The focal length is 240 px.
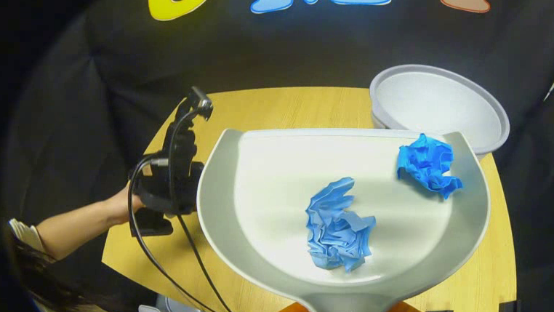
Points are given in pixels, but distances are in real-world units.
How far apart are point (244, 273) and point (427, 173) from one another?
0.483ft

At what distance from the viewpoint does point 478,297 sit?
0.230 m

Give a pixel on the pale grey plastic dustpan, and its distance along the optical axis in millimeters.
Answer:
(268, 188), 184 millimeters

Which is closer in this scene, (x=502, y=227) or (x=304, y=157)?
(x=304, y=157)

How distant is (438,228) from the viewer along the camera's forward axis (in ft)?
0.411

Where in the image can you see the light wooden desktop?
(505, 275)

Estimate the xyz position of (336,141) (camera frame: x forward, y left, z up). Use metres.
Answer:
(0.186, -0.048, 0.014)

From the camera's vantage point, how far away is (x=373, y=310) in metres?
0.080

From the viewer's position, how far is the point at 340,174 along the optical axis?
0.172 metres

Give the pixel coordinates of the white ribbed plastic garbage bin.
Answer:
(438, 106)

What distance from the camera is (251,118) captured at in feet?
2.278

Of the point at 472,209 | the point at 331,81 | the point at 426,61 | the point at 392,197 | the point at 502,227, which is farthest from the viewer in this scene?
the point at 331,81

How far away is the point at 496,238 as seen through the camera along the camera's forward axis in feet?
0.958

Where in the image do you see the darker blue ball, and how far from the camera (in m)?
(427,164), 0.147 m

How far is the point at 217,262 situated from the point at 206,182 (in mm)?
350

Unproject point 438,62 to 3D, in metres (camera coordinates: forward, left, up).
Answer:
(0.467, -0.392, 0.310)

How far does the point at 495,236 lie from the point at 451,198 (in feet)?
1.279

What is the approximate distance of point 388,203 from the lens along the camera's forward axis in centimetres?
14.9

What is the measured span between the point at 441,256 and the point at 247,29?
0.735 m

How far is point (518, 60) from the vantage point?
300 mm

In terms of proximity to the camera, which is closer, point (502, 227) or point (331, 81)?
point (502, 227)
